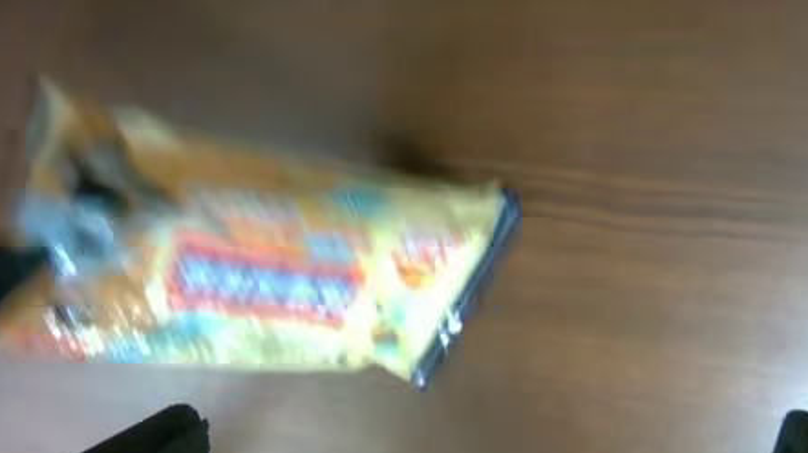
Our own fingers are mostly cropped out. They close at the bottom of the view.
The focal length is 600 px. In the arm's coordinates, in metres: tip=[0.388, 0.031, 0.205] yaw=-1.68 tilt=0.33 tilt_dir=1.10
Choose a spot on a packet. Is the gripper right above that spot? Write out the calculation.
Packet: pixel (247, 260)
Going straight down, the gripper lands at: (624, 164)
Offset right in the picture ≈ -0.143 m
Offset up in the picture ≈ -0.030 m
Picture right, in the arm's axes = (cos(yaw), sin(yaw)) = (cos(-1.68), sin(-1.68)) = (-0.109, -0.994)
Picture up, in the arm's axes = (-sin(yaw), cos(yaw)) = (0.994, -0.109)
Move = offset right × picture right + offset up × picture up = -0.143 × (-0.109, -0.994) + (-0.030) × (0.994, -0.109) = (-0.014, 0.145) m
Goal = tip + move = (0.388, 0.031) + (-0.014, 0.145) = (0.374, 0.176) m
Length of the move = √((-0.014)² + 0.145²) = 0.146 m
Lined up (within 0.02 m)? 0.146 ≥ 0.02, so no
